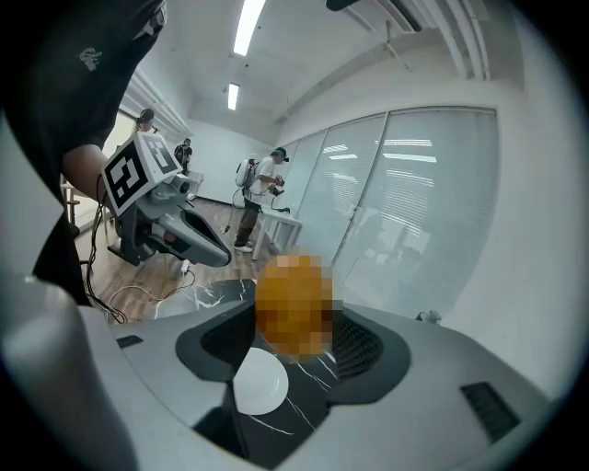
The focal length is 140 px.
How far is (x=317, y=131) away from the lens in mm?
2162

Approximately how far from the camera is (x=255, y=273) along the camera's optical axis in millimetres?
1817

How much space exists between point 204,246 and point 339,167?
6.128 ft

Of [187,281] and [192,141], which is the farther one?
[192,141]

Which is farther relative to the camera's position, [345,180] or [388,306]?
[345,180]

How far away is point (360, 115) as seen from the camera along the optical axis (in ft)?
4.40

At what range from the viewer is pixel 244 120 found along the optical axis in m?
3.63

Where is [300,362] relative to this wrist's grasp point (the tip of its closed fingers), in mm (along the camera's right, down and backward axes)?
(25, 279, -179)

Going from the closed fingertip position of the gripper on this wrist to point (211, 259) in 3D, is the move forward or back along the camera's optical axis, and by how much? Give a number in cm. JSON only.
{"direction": "forward", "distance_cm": 5.3}

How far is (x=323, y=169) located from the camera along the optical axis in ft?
6.32

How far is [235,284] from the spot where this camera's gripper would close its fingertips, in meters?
0.46

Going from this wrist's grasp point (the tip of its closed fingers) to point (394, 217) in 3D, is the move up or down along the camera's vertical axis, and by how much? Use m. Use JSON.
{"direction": "up", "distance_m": 0.197}

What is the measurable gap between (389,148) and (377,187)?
41.8cm

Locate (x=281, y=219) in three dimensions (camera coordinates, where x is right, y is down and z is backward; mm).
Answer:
(-184, -230, -2024)

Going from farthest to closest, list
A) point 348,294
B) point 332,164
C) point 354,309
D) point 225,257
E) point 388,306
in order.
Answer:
point 332,164, point 348,294, point 388,306, point 225,257, point 354,309

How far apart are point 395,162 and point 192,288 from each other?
1.63 meters

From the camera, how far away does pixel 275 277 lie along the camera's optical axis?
0.10 metres

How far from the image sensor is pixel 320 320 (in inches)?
3.29

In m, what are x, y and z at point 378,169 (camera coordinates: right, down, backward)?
(0.828, -0.638, -1.159)

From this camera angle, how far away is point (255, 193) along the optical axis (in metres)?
2.00

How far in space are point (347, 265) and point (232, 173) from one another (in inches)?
173.44

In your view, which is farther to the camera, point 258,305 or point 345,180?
point 345,180

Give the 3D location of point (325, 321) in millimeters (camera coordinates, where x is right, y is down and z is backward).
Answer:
(21, 58, -84)

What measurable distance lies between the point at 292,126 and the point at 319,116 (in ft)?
4.80

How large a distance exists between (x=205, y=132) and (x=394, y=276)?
5601 millimetres

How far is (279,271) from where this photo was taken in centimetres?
9.8

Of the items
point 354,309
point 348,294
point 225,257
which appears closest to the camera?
point 354,309
